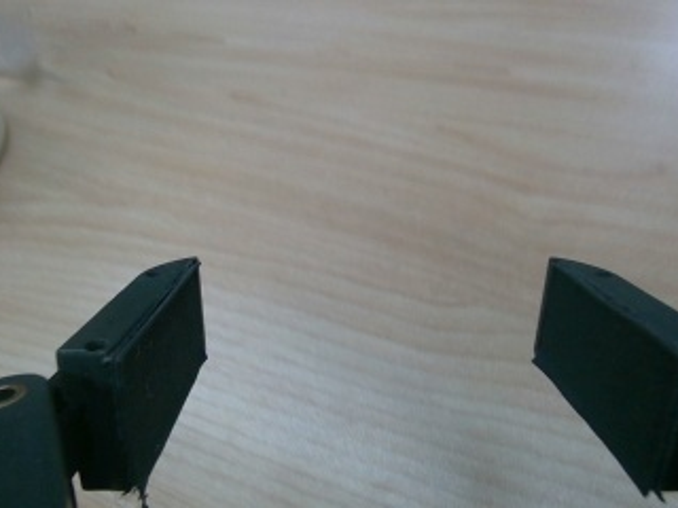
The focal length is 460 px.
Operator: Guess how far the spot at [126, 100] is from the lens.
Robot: The spot at [126, 100] sits about 0.261 metres away.
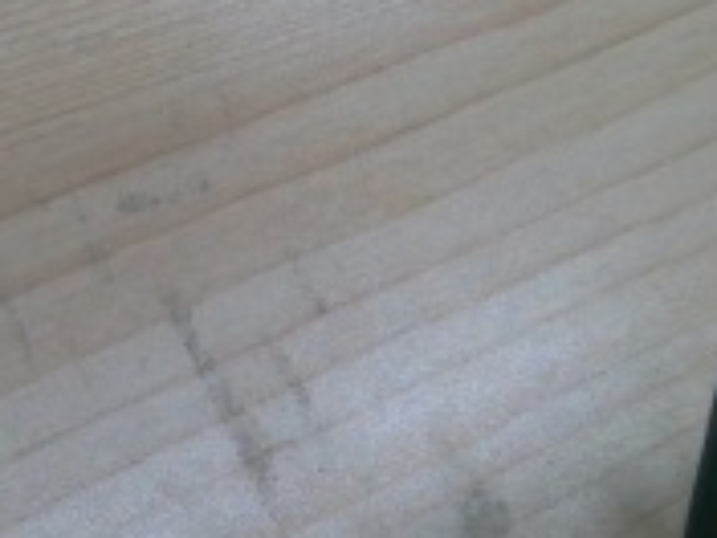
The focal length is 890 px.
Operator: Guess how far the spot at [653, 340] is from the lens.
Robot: The spot at [653, 340] sits about 0.124 metres away.
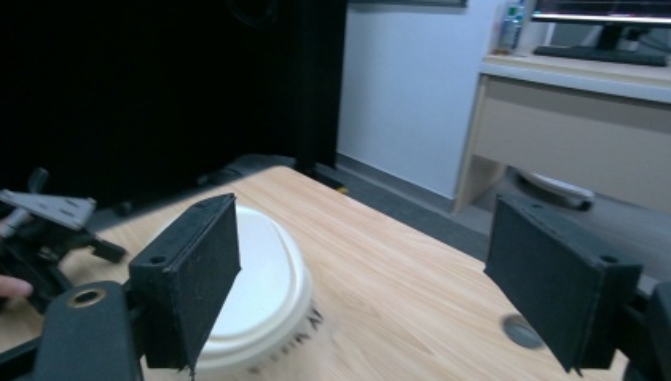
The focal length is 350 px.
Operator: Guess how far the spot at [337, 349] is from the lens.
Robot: The spot at [337, 349] sits about 0.376 metres away.
